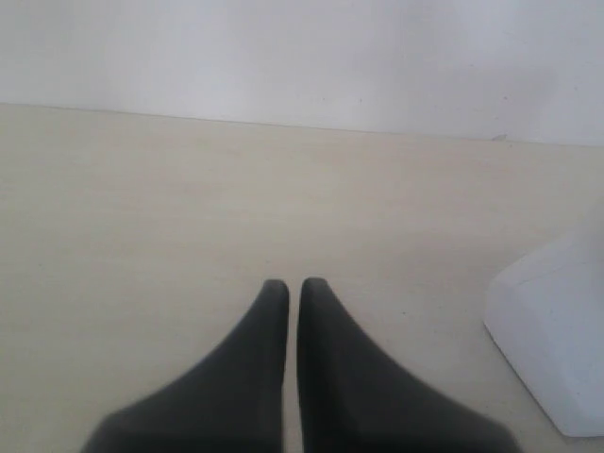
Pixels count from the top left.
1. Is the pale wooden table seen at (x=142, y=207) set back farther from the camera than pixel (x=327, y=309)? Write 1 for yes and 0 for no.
1
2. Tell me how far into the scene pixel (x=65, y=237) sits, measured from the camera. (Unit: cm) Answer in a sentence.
The distance between the lens and pixel (x=65, y=237) is 42.4 centimetres.
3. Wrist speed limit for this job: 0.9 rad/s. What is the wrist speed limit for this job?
The wrist speed limit is 0.9 rad/s.
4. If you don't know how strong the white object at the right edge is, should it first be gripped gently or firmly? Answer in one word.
Gently
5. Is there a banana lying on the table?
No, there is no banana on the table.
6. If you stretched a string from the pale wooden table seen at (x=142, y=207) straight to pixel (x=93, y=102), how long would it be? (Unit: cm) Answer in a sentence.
The distance separating the pale wooden table seen at (x=142, y=207) and pixel (x=93, y=102) is roughly 25.8 centimetres.
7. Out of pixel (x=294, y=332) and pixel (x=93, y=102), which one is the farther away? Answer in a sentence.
Of pixel (x=294, y=332) and pixel (x=93, y=102), the more remote from the camera is pixel (x=93, y=102).
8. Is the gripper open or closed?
The gripper is closed or very nearly closed, with only a thin gap between its fingers.
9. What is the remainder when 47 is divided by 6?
The remainder is 5
